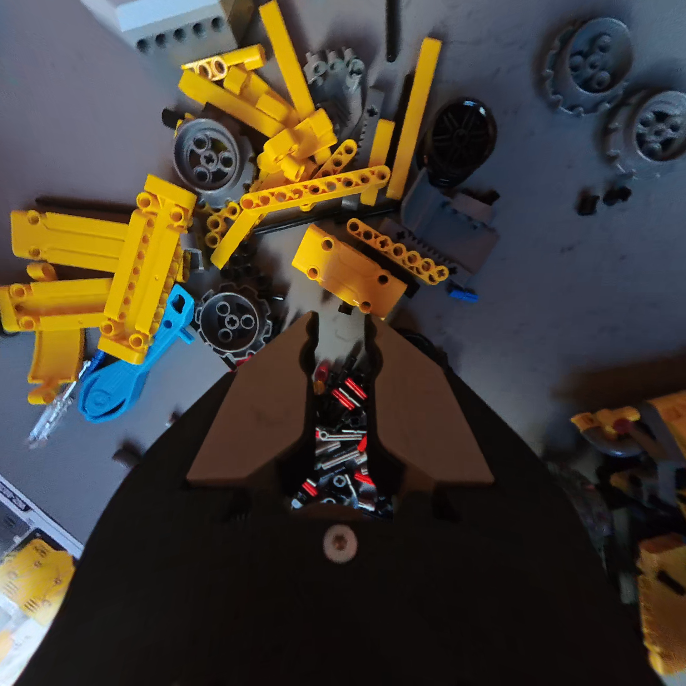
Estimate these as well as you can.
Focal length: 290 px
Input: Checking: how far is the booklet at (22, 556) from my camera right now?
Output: about 181 mm
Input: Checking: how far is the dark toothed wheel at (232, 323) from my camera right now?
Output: about 151 mm
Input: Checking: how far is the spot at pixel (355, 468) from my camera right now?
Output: about 171 mm
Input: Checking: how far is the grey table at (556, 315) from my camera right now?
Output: about 159 mm
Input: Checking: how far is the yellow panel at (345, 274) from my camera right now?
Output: about 145 mm
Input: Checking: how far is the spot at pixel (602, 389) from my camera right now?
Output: about 165 mm
